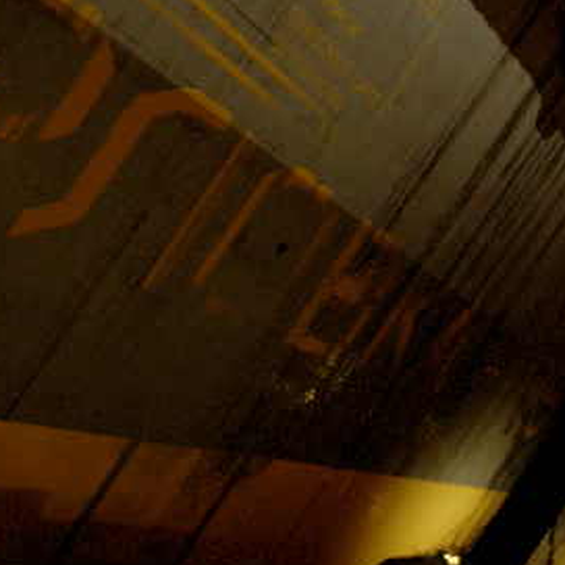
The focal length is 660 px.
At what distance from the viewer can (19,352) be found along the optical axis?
264cm

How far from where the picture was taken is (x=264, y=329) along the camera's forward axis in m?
3.33

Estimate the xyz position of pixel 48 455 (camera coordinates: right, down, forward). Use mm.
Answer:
(-919, 708, 2956)

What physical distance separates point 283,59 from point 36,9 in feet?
2.94

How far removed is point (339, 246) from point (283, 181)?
0.56 m

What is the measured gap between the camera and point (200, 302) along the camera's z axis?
3010 mm

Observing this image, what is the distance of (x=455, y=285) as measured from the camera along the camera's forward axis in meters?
4.18

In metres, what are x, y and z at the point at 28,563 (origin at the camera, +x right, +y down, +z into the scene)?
(-1.08, 1.23, 3.19)

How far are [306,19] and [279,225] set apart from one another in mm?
892

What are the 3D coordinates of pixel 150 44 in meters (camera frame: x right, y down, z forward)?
(-0.42, -0.79, 2.33)

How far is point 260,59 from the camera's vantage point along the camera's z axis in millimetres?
2579

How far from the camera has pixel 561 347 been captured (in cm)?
580

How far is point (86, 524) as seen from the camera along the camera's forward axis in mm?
3283

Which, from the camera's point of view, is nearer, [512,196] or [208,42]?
[208,42]

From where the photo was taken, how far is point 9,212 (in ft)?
7.73

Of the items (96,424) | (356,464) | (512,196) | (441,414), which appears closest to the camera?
(96,424)

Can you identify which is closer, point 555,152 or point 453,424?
point 555,152

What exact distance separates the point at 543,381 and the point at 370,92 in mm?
3995

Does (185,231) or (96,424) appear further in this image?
(96,424)

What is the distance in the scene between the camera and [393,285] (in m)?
3.78

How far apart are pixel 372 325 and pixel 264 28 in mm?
1883

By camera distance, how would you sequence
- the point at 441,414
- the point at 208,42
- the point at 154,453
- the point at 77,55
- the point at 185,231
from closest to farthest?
the point at 77,55 → the point at 208,42 → the point at 185,231 → the point at 154,453 → the point at 441,414

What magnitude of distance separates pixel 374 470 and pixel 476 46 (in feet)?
9.73
